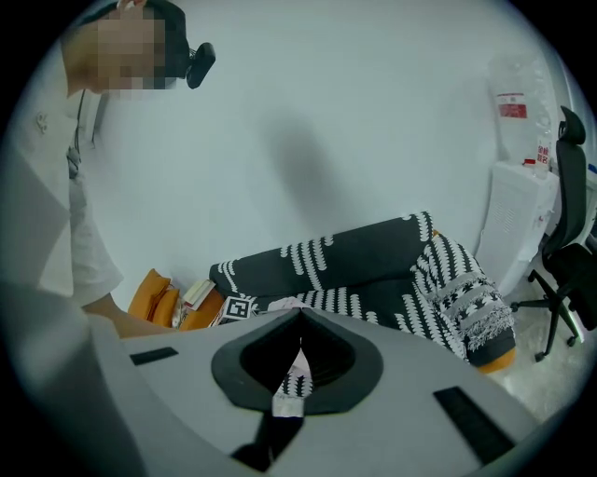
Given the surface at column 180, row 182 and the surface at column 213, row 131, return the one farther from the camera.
That would be the surface at column 180, row 182.
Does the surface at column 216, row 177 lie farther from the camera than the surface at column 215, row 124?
yep
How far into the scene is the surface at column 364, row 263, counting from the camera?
I'd estimate 659 millimeters.
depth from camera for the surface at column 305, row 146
Maybe 517 millimeters.
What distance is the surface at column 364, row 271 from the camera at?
Around 673 millimeters.
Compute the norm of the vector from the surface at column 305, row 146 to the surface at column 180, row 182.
I get 807 millimeters.
